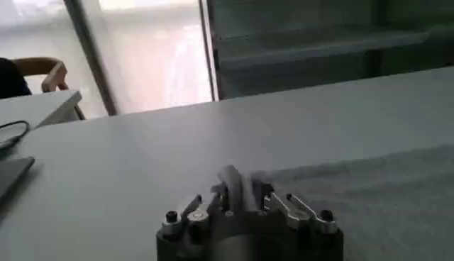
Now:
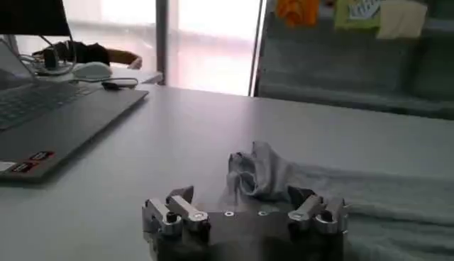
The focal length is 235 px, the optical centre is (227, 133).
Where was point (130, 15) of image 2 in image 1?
[26, 6]
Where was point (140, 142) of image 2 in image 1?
out of view
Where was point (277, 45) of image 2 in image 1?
[226, 3]
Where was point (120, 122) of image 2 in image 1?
out of view
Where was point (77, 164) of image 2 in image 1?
out of view
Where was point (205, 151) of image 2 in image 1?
out of view
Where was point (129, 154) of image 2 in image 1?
out of view
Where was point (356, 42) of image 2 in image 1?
out of view
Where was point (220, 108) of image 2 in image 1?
[174, 153]
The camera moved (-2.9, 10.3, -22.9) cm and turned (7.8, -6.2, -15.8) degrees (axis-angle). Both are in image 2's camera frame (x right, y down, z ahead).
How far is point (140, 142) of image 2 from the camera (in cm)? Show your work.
Match in image 1: out of view, so can't triangulate
Estimated depth ≈ 33.1 cm
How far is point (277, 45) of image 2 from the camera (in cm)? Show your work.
Match in image 1: (226, 3)
Lens distortion: small
Corrected for the turn = (226, 3) rotated by (-7.8, 6.2, 15.8) degrees = (280, 48)
Shift in x = 280 - 277 = 3 px, too small to triangulate
Estimated depth ≈ 142.9 cm
